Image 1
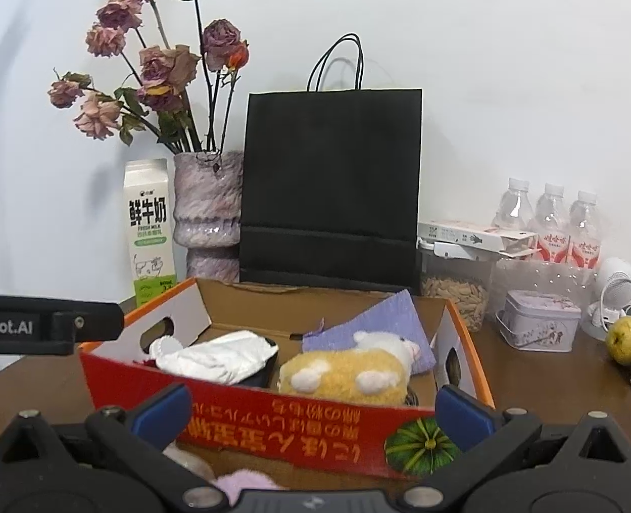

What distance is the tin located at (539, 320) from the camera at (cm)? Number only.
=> 42.7
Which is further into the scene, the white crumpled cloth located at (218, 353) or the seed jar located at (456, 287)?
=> seed jar
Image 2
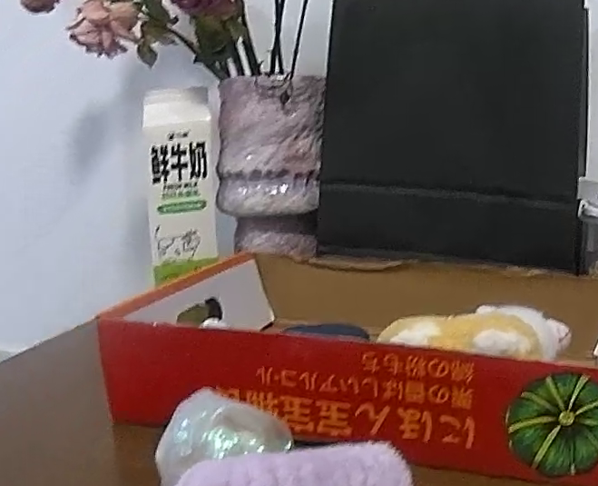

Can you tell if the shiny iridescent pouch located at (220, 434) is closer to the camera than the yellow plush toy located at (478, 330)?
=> Yep.
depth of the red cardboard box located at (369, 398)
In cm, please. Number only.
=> 35.0
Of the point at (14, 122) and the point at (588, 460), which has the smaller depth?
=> point at (588, 460)
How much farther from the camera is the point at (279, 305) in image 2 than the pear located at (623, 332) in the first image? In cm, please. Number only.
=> 24.9
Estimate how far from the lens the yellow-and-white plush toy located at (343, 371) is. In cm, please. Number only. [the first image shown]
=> 27.0
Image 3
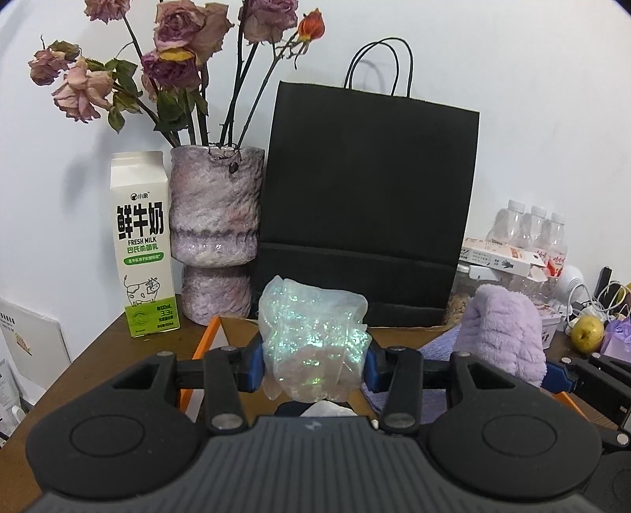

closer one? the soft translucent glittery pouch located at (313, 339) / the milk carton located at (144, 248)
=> soft translucent glittery pouch
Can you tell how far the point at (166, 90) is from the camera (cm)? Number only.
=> 28.0
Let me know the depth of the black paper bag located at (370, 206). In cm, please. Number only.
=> 33.6
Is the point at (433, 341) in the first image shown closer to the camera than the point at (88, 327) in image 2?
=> Yep.
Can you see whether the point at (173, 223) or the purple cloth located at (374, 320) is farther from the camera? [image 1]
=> point at (173, 223)
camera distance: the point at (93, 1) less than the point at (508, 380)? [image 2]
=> Nope.
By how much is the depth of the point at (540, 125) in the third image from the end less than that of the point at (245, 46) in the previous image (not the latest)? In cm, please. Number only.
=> 17.7
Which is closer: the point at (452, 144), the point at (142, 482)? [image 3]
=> point at (142, 482)
